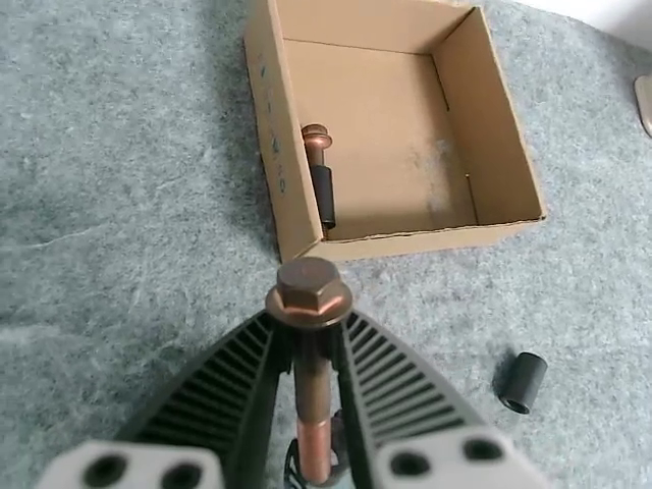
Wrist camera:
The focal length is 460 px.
The copper bolt at (309,360) sits eleven centimetres from the camera.
Pixel (76,17) is at a depth of twenty-five centimetres.
The distance between the lens and pixel (587,275) is thirty-five centimetres.
Seen from the camera, pixel (376,191) lies at a depth of twenty-nine centimetres.
The distance between the camera and pixel (390,68) comes out to thirty-three centimetres.
Pixel (261,23) is at a depth of twenty-five centimetres.
The segment joining the copper bolt at (309,360) and pixel (390,68) has a length of twenty-seven centimetres.
